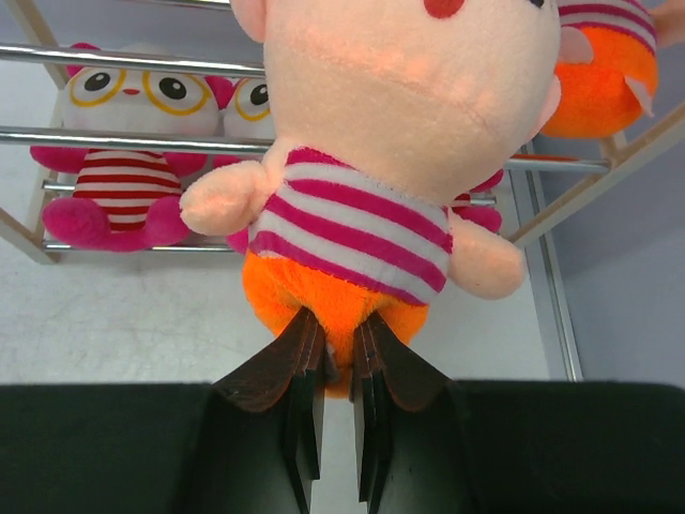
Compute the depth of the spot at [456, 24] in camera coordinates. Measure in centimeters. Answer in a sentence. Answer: That's 10.5 cm.
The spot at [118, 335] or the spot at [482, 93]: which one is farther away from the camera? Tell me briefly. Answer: The spot at [118, 335].
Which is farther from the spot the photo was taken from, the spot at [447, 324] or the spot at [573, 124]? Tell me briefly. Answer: Farther: the spot at [447, 324]
